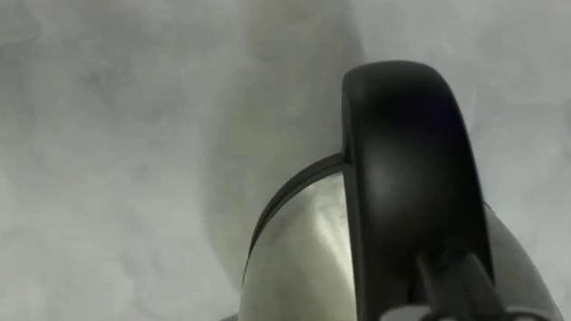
Q: I want to know how far the surface at (408, 109) is from the camera. [centimetres] No need to be exact.
A: ~20 centimetres.
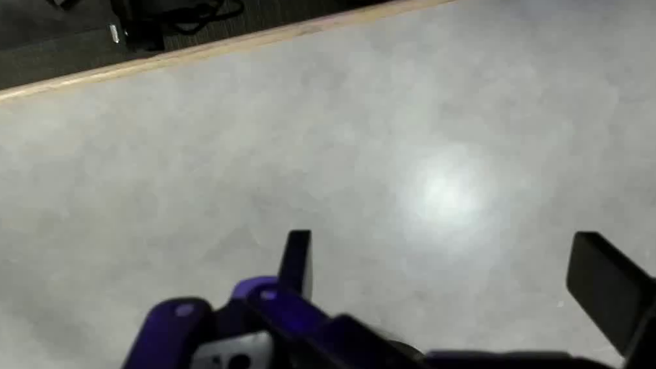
Q: I want to know how far the surface at (209, 131) is from the camera. [centimetres] No need to be exact.
A: ~52 centimetres.
